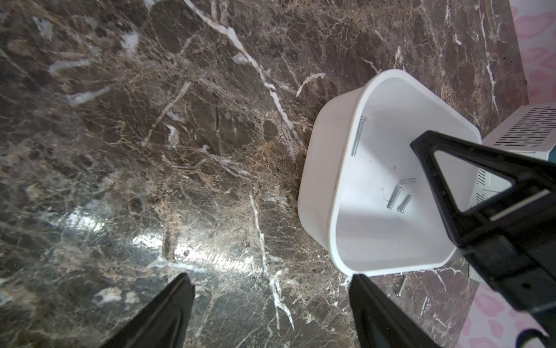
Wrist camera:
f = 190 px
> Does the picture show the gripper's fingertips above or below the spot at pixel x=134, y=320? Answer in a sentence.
In the picture, the gripper's fingertips are above the spot at pixel x=134, y=320.
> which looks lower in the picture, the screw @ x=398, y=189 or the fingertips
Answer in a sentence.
The fingertips are lower in the picture.
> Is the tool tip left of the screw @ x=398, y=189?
yep
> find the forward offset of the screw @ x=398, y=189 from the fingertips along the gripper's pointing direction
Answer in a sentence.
Along the tool axis, the screw @ x=398, y=189 sits beyond the tool tip by 17 cm.
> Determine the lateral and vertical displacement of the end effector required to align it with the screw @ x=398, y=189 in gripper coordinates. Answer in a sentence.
To line the gripper up with the screw @ x=398, y=189 in its own frame, it should move 17 cm to the right and 5 cm down.
